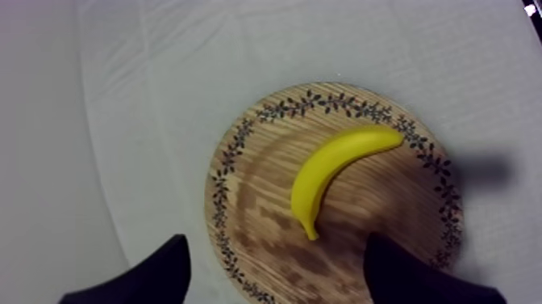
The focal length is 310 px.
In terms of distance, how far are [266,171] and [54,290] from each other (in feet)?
1.427

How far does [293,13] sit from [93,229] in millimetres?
512

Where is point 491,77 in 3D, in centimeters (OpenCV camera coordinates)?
(22.7, -8.0, 25.5)

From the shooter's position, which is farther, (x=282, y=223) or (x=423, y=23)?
(x=282, y=223)

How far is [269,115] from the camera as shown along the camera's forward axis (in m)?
0.370

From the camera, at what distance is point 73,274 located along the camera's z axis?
1.498ft

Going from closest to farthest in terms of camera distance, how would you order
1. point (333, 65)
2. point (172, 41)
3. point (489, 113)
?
point (489, 113)
point (333, 65)
point (172, 41)

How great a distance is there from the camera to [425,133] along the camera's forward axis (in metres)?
0.287

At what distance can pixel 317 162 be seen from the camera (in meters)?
0.336

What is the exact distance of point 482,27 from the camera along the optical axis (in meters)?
0.249

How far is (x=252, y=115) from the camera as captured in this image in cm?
38.0

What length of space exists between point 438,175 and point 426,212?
1.63 inches

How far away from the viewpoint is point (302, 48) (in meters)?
0.347

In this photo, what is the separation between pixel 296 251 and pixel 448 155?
21.5 cm

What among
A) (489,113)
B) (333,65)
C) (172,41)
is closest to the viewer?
(489,113)

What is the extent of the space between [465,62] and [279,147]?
0.772 feet

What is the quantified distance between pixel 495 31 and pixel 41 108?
0.741 m

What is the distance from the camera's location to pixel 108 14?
50.7 centimetres

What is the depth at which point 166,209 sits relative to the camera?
0.496 meters

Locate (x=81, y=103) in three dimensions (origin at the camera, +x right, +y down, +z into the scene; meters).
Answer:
(-0.407, -0.111, 0.574)

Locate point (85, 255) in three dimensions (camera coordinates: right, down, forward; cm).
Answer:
(-34.7, 18.9, 48.9)

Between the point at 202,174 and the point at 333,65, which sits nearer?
the point at 333,65

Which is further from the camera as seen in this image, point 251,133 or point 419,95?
point 251,133
